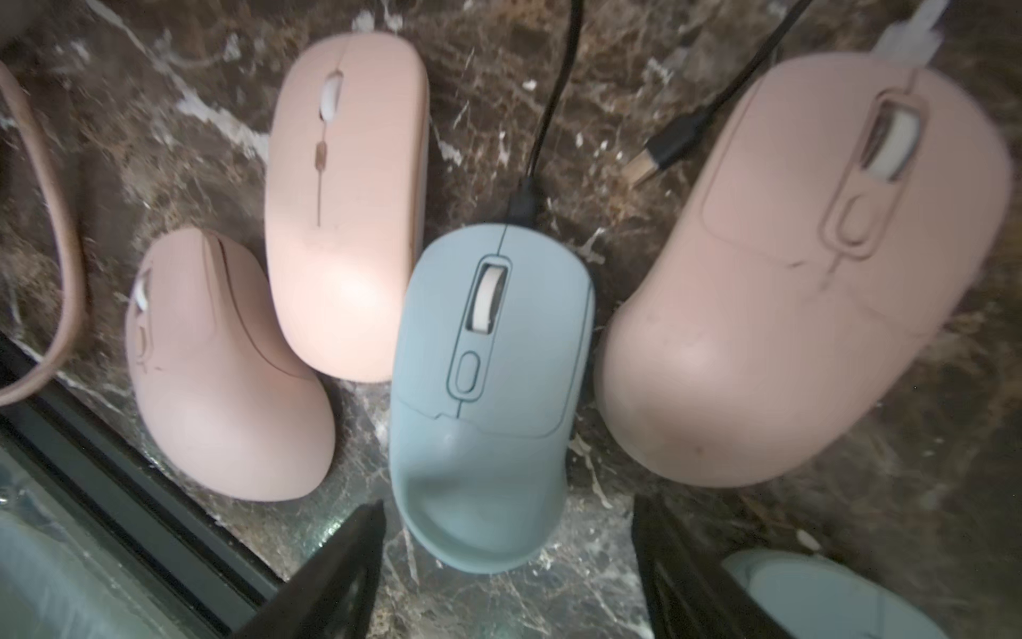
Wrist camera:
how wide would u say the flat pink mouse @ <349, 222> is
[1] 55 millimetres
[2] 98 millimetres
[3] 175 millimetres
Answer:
1
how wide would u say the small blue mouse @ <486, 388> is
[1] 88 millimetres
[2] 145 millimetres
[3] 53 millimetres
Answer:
3
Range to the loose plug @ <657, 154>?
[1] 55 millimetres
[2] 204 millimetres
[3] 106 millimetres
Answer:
3
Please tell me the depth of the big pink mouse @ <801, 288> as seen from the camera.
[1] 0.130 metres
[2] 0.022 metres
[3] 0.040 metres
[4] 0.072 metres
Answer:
4
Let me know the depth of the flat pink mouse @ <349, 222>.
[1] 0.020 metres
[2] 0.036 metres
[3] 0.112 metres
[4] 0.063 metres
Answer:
3
